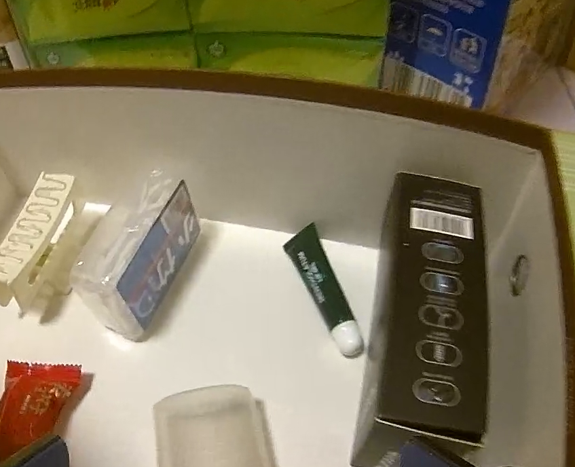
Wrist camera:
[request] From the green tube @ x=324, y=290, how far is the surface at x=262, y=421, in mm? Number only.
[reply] 79
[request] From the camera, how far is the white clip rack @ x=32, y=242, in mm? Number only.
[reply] 267
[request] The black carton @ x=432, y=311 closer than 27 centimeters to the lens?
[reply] yes
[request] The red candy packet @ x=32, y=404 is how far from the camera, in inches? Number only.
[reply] 9
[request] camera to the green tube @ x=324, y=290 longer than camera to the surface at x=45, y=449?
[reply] yes
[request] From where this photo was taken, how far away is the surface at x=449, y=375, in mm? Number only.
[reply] 180
